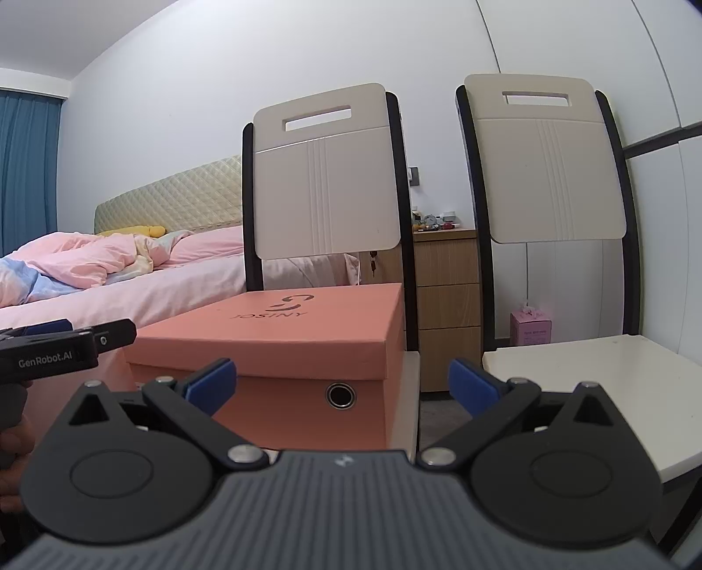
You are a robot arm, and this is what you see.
Input: Where in the image can you see a metal eyelet?
Output: <340, 396>
Input: depth check: pixel <157, 126> vs pixel <519, 307>, which is farther
Output: pixel <157, 126>
Input: At which pixel can you see the small pink box, and how far away, in mm?
Output: <530, 327>, 1048 mm
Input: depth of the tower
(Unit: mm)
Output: Not in this picture.
